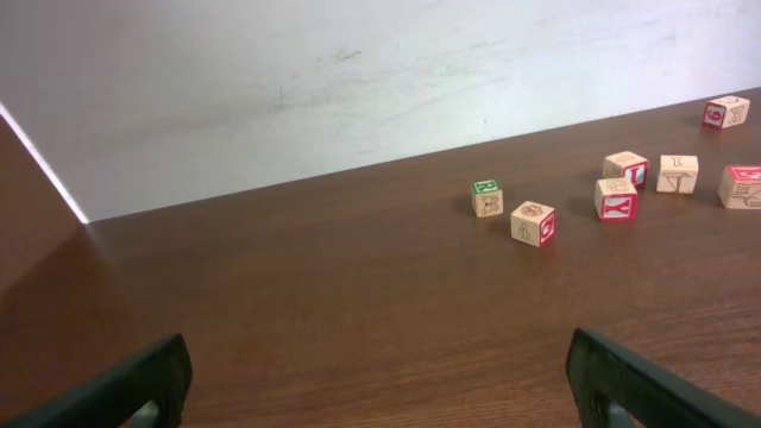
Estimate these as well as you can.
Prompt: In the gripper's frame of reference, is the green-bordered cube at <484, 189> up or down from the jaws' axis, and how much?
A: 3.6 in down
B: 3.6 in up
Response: A: 3.6 in down

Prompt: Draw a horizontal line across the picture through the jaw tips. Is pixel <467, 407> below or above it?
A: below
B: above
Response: A: below

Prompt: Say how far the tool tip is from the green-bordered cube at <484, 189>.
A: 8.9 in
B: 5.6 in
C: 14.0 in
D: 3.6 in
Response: C: 14.0 in

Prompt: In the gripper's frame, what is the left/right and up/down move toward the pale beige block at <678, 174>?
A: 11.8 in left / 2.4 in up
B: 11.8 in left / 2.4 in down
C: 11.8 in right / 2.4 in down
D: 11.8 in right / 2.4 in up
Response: C: 11.8 in right / 2.4 in down

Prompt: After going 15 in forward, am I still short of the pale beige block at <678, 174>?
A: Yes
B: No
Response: B: No

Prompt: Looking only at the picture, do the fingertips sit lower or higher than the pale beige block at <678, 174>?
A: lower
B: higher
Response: A: lower

